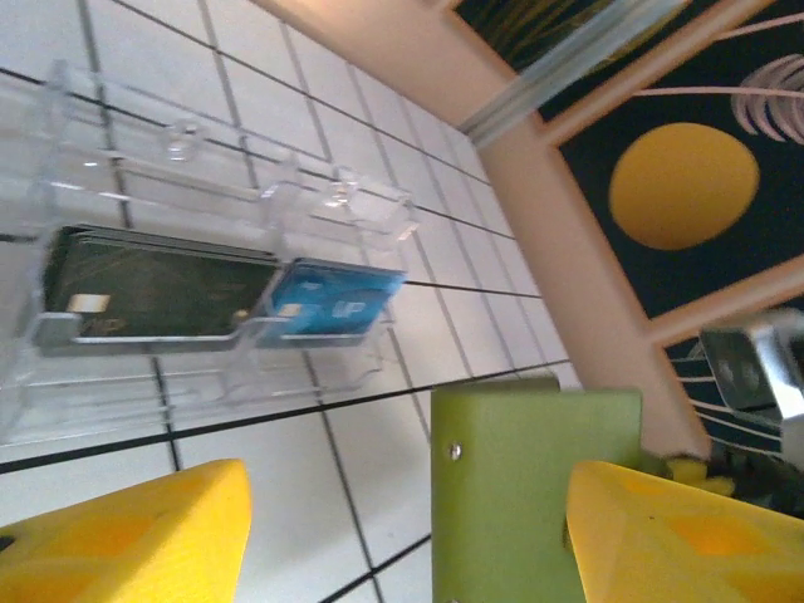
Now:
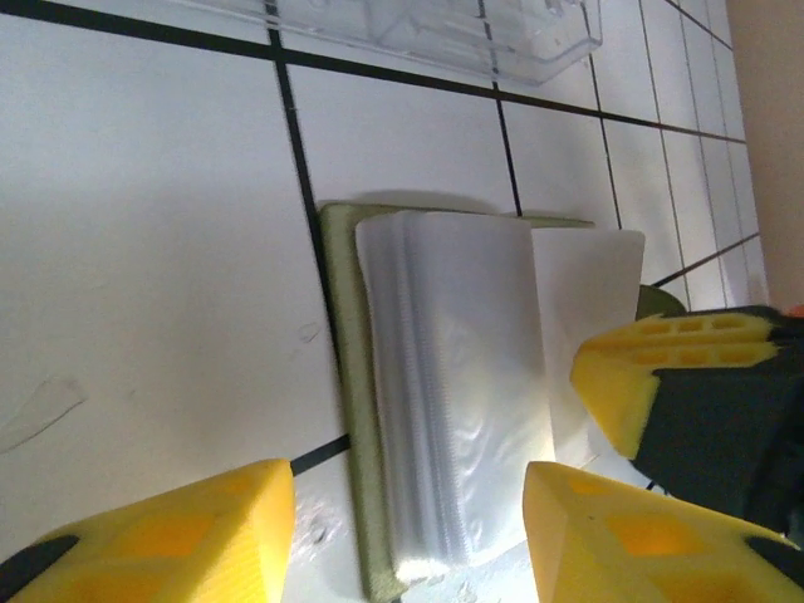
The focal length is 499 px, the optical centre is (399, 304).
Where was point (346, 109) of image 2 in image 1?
[213, 453]
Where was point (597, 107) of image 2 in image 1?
[409, 386]
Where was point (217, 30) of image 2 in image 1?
[138, 435]
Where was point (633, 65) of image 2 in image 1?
[440, 346]
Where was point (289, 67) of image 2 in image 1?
[178, 440]
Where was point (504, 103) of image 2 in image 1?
[328, 411]
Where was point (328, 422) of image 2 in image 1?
out of view
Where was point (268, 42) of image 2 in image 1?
[166, 430]
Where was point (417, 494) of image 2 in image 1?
out of view
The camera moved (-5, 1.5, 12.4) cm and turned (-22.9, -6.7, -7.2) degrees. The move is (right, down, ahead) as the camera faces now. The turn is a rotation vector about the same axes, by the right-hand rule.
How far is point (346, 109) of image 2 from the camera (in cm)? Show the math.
In image 1: (213, 453)
Lens distortion: small
Without the rotation = (213, 453) rotated by (22.9, 6.7, 7.2) degrees = (278, 229)
Parallax in y = 229 - 109 = 120 px
Pixels from centre = 229 - 304 = -75 px
Depth = (focal length · move down - pixels from centre · move ahead) / parallax = (499 · 1.5 - (-75) · 12.4) / 120 = (748.5 - (-930)) / 120 = 1678.5 / 120 = 14.0 cm
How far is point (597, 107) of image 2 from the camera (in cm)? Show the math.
In image 1: (409, 386)
Lens distortion: small
Without the rotation = (409, 386) rotated by (22.9, 6.7, 7.2) degrees = (471, 188)
Parallax in x = 471 - 597 = -126 px
Pixels from centre = 471 - 399 = 72 px
Depth = (focal length · move right - pixels from centre · move ahead) / parallax = (499 · (-5) - 72 · 12.4) / (-126) = (-2495 - 892.8) / (-126) = -3387.8 / (-126) = 26.9 cm
